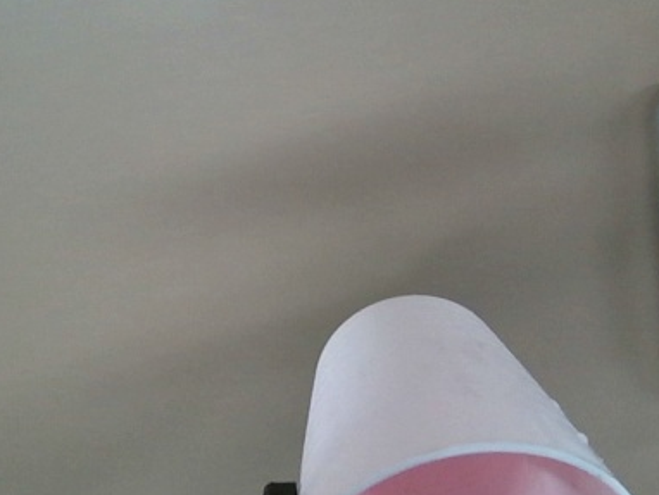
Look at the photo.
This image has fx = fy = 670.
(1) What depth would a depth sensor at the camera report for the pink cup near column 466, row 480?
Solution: Measured from the camera, the pink cup near column 466, row 480 is 193 mm away.
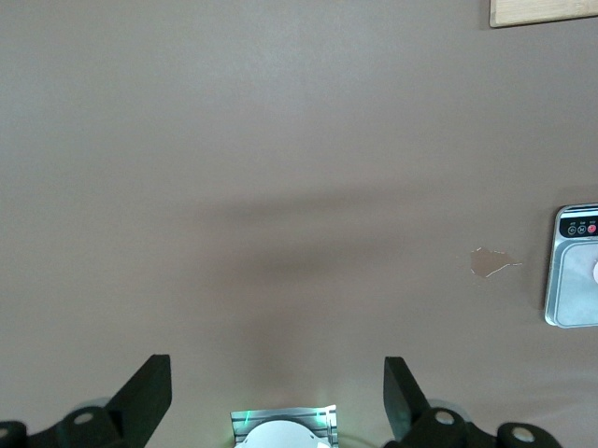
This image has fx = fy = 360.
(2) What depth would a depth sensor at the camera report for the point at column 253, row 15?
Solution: Measured from the camera, the point at column 253, row 15 is 475 mm away.
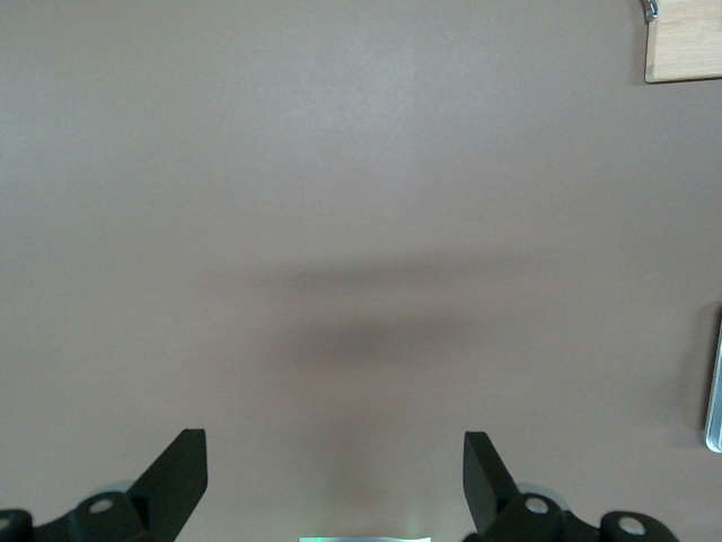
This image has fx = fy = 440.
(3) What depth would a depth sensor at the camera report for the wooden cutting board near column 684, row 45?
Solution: Measured from the camera, the wooden cutting board near column 684, row 45 is 467 mm away.
